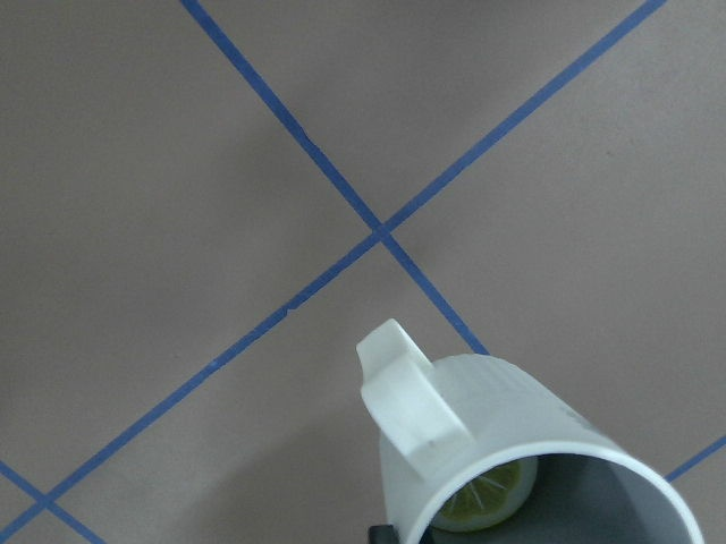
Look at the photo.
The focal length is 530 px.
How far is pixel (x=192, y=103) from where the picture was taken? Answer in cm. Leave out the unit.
39.7

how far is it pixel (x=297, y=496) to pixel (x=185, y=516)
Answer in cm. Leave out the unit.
10.7

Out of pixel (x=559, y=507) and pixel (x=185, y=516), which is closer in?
pixel (x=559, y=507)

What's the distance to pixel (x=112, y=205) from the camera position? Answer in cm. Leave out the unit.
41.2

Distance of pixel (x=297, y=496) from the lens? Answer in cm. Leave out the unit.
50.4

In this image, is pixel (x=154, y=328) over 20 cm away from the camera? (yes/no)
Yes.

